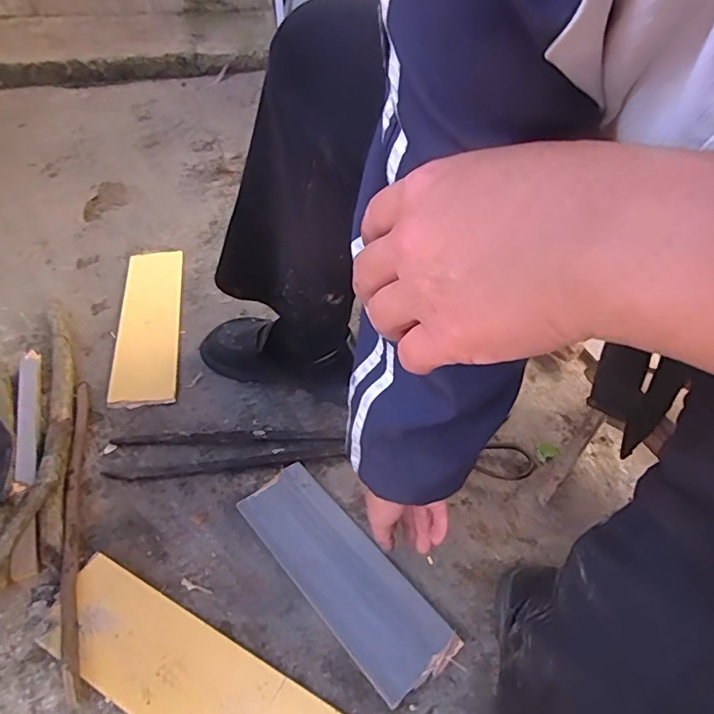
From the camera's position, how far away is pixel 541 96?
0.188 m

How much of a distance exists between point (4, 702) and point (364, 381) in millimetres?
419

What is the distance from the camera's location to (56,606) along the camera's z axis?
48.4 cm

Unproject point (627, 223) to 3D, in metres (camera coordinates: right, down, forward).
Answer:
(0.072, -0.036, 0.137)

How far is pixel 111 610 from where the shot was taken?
0.484 metres

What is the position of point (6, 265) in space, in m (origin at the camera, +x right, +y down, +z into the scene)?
(-0.590, -0.154, 0.865)

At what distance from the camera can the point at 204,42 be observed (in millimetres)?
1438

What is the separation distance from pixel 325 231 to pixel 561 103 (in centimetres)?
31.1

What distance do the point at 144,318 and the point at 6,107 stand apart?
96.7 centimetres

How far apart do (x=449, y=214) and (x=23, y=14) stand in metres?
1.959

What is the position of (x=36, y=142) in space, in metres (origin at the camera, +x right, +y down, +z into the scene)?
(-0.734, -0.492, 1.178)

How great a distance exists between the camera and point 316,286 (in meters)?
0.545

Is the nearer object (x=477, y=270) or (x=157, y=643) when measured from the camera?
(x=477, y=270)

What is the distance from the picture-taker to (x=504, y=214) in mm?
160

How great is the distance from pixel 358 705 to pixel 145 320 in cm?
57.4

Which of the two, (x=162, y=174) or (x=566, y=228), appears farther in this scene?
(x=162, y=174)

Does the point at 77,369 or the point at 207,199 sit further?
the point at 207,199

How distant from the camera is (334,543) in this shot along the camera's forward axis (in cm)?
54.9

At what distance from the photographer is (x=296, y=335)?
0.609m

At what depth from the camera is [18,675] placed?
453mm

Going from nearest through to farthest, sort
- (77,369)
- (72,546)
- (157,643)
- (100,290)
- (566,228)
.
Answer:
(566,228)
(157,643)
(72,546)
(77,369)
(100,290)

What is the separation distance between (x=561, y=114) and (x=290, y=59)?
0.969 feet

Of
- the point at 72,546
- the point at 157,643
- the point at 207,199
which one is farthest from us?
the point at 207,199
